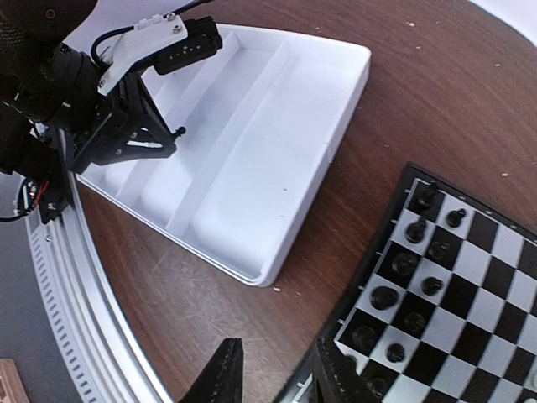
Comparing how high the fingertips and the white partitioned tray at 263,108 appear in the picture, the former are lower.
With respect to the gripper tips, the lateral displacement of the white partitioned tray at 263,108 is 13 mm to the left.
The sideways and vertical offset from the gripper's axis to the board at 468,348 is 163 mm to the right and 98 mm down.
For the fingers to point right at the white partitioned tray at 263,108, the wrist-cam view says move up.
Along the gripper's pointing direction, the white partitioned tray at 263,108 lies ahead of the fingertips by 265 mm.
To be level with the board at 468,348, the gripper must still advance 50 mm.
